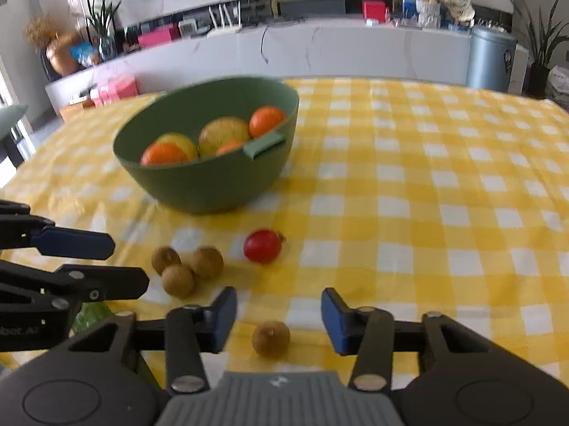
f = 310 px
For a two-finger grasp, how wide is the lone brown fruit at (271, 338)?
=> 2.5cm
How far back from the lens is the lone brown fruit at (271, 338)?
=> 18.5cm
